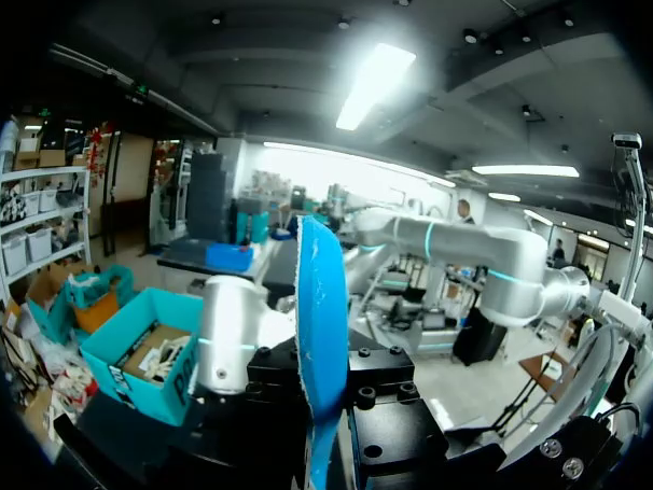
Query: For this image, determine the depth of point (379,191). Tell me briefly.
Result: Somewhere near 5.04 m.
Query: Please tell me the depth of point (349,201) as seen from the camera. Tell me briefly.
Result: Close to 1.38 m.
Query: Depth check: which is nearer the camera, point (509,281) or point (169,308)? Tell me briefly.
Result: Closer: point (509,281)
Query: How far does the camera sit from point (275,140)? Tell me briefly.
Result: 4.71 m, roughly.
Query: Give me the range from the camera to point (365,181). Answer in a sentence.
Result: I'd say 5.02 m.
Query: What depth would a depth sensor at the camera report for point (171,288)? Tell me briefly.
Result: 1.46 m from the camera.
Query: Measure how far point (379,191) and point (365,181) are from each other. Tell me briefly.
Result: Around 0.39 m, point to point.
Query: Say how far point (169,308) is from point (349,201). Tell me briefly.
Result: About 1.12 m apart.
